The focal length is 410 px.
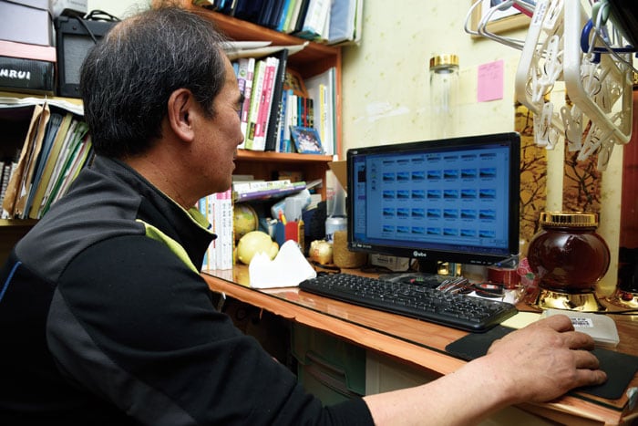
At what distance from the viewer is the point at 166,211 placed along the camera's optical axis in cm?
64

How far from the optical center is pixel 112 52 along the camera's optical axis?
2.11 feet

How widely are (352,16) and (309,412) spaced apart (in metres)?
1.50

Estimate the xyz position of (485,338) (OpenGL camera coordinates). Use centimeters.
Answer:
(28, -21, -67)

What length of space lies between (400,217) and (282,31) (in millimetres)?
866

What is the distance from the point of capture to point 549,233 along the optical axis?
2.94ft

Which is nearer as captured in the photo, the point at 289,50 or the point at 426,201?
the point at 426,201

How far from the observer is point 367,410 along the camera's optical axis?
51 centimetres

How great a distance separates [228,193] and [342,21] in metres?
0.83

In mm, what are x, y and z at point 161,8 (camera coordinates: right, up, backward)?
(-279, 363, -722)

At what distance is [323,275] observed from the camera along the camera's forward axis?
1.13 meters

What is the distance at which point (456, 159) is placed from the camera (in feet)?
3.35

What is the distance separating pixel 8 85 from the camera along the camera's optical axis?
44.0 inches

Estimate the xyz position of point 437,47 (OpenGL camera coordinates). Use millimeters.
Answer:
(409, 567, -1396)

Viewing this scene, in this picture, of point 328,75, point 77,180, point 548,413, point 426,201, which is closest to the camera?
point 548,413

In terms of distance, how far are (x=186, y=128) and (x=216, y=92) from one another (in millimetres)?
90

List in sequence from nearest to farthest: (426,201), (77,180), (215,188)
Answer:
1. (77,180)
2. (215,188)
3. (426,201)

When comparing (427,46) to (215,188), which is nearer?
(215,188)

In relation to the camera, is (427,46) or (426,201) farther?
(427,46)

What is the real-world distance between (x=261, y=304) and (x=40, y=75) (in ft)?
3.00

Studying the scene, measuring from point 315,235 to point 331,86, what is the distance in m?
0.65

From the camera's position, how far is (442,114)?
1369 millimetres

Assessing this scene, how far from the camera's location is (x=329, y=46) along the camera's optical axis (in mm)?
1674
